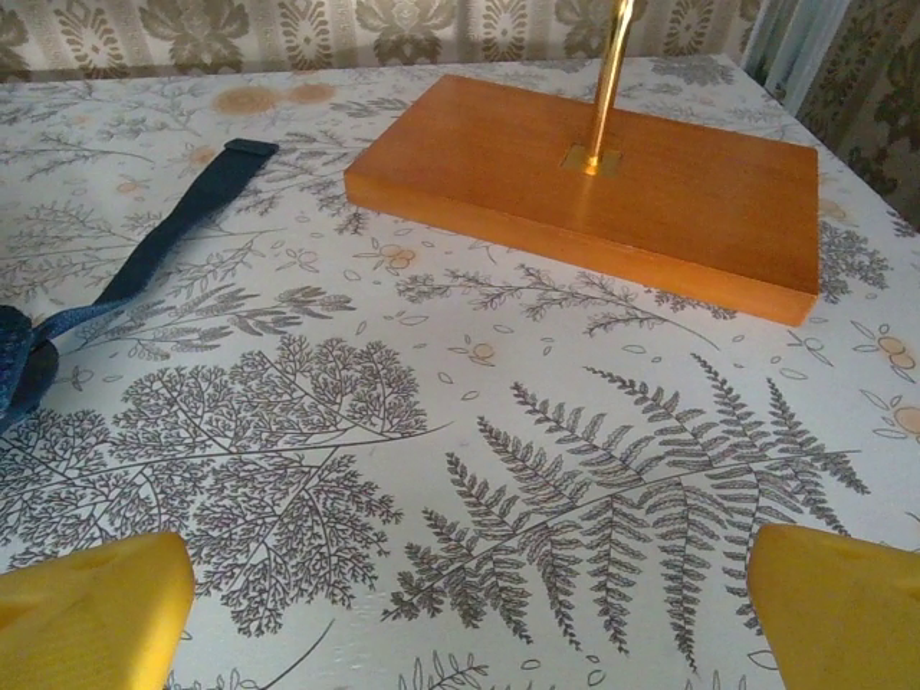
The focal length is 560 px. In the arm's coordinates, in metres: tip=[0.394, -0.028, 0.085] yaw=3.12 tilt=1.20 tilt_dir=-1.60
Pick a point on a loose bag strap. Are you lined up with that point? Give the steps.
Loose bag strap: pixel (158, 245)
Going straight down, the gripper lands at: (467, 669)
Gap right in the picture ≈ -0.135 m
Gap up in the picture ≈ 0.168 m
Picture right, in the arm's axes = (cos(yaw), sin(yaw)) = (cos(3.12), sin(3.12)) = (-1.000, 0.022)
Picture up, in the arm's axes = (-sin(yaw), cos(yaw)) = (-0.022, -1.000)
Move = gap right * picture right + gap up * picture up = -0.135 * (-1.000, 0.022) + 0.168 * (-0.022, -1.000) = (0.131, -0.171) m
Goal = tip + move = (0.394, -0.028) + (0.131, -0.171) = (0.525, -0.199) m
Length of the move = sqrt(0.131^2 + (-0.171)^2) = 0.215 m
Lined up (within 0.02 m)? 0.215 >= 0.02, so no
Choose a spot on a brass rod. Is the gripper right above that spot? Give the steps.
Brass rod: pixel (613, 72)
Going straight down, the gripper lands at: (467, 669)
Gap right in the picture ≈ 0.067 m
Gap up in the picture ≈ 0.213 m
Picture right, in the arm's axes = (cos(yaw), sin(yaw)) = (cos(3.12), sin(3.12)) = (-1.000, 0.022)
Picture up, in the arm's axes = (-sin(yaw), cos(yaw)) = (-0.022, -1.000)
Move = gap right * picture right + gap up * picture up = 0.067 * (-1.000, 0.022) + 0.213 * (-0.022, -1.000) = (-0.072, -0.212) m
Goal = tip + move = (0.394, -0.028) + (-0.072, -0.212) = (0.322, -0.240) m
Length of the move = sqrt((-0.072)^2 + (-0.212)^2) = 0.224 m
Lined up (within 0.02 m)? 0.224 >= 0.02, so no
